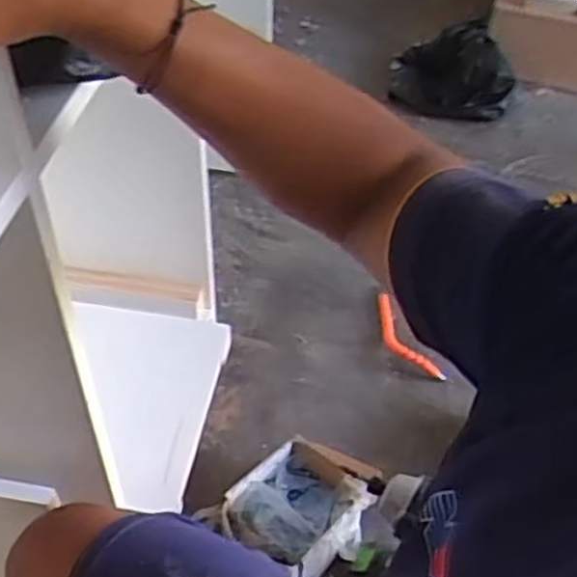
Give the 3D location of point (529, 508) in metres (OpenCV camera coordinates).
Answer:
(0.083, 0.076, 0.265)

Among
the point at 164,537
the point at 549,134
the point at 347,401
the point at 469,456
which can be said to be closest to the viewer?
the point at 469,456

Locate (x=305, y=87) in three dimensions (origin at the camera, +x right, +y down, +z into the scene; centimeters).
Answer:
(0.9, -11.3, 43.4)

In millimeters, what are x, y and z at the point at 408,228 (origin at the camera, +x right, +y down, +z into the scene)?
(65, -33, 422)

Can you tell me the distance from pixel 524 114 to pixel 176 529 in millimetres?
1341

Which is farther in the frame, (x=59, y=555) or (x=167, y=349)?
(x=167, y=349)

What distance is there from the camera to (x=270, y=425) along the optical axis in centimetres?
112.2

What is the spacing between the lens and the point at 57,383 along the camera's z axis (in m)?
0.761

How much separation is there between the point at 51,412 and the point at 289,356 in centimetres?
49.6

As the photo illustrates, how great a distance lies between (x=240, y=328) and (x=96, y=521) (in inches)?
22.21

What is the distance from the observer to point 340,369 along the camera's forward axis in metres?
1.194

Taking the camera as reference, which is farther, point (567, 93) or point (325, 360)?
point (567, 93)

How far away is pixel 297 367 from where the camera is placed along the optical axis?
1189mm

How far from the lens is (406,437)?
3.670 feet

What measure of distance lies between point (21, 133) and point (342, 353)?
808 millimetres

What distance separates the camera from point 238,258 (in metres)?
1.347

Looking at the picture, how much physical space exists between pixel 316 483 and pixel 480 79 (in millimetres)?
1050

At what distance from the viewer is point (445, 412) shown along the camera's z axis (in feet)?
3.800

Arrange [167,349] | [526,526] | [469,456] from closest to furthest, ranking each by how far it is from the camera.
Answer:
[526,526], [469,456], [167,349]

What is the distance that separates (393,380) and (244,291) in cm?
29.0

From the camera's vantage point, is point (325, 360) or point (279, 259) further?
point (279, 259)

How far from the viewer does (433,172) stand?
1.413 ft

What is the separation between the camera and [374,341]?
1255 millimetres
